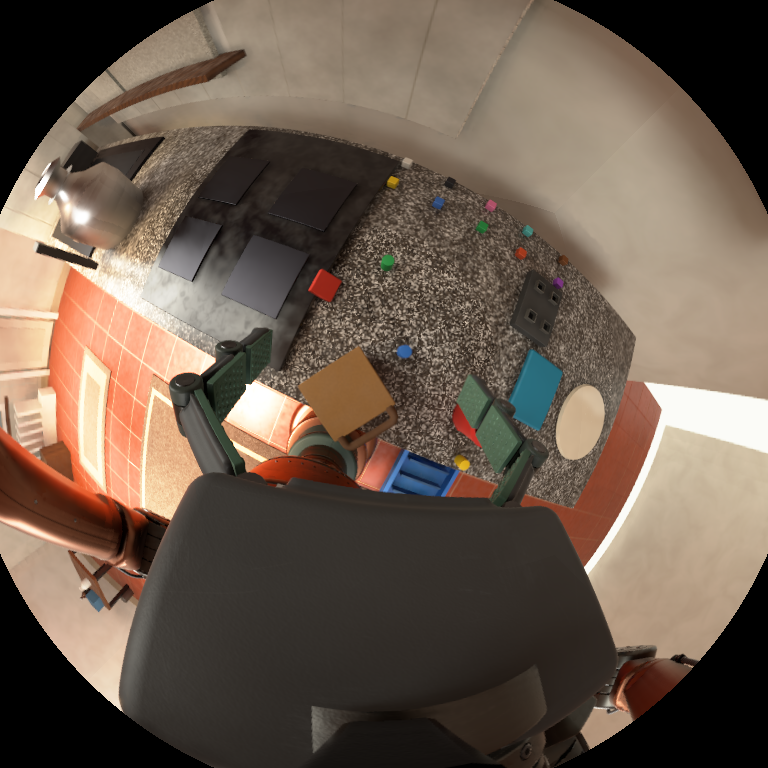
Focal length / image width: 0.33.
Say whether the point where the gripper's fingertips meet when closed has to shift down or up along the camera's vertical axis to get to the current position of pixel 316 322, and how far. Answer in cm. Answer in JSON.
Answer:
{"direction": "up", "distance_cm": 13.7}

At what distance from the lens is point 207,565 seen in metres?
0.024

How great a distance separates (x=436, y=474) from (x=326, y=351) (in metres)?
1.353

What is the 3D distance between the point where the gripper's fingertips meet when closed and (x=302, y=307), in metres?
0.462

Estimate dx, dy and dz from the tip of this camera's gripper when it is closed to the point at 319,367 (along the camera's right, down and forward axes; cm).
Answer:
(-14.7, -2.8, 42.6)

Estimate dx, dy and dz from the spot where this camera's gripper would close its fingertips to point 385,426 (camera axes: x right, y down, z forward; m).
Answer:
(0.012, 0.092, 0.305)

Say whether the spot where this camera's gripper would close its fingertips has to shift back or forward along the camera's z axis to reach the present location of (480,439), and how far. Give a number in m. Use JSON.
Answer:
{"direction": "back", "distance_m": 0.024}

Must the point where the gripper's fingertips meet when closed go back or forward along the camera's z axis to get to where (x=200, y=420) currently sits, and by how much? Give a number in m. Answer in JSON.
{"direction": "back", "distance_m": 0.099}

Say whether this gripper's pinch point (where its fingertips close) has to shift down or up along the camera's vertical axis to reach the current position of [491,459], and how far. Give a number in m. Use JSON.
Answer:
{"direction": "down", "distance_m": 0.054}

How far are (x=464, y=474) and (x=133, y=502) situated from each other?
316.9 cm

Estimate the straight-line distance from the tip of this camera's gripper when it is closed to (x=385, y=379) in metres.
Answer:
0.443

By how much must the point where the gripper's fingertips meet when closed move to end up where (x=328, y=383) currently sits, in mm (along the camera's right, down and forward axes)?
(-94, 10, 292)

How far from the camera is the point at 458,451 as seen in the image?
2.129ft

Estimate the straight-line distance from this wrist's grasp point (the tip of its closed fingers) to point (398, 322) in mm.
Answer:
456

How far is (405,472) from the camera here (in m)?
1.601

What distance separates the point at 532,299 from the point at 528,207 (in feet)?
2.041

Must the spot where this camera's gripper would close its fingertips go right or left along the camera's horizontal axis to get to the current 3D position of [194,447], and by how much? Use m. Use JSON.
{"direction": "left", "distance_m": 0.057}

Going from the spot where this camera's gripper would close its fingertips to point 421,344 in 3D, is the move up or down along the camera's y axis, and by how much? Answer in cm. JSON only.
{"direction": "up", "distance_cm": 8.6}

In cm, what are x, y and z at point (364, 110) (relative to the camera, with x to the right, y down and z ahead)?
(-7.9, -111.3, 59.1)

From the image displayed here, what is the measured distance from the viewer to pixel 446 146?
67.9 centimetres
